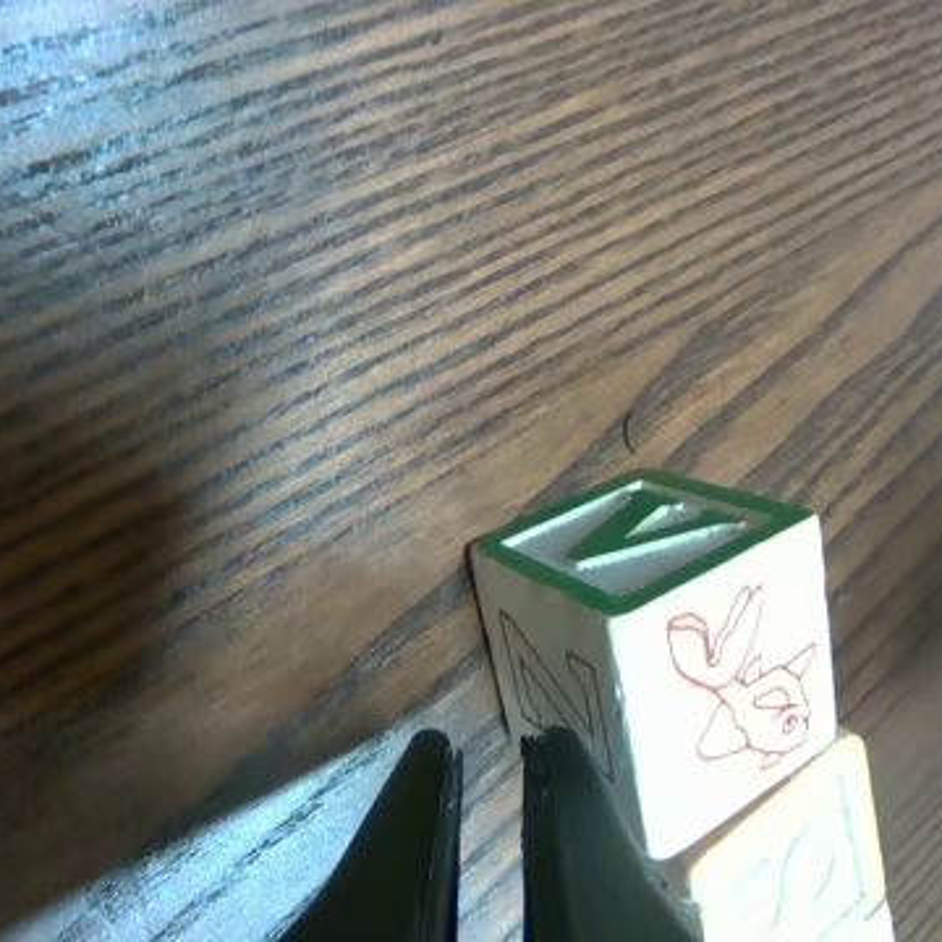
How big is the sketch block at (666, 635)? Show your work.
True size ≈ 4.3 cm
Opposite edges: (627, 478), (714, 825)
Size in pixels = √((714 − 627)² + (825 − 478)²) = 358 px
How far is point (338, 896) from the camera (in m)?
0.061
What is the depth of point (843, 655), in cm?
15.1
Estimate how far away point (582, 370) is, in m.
0.111
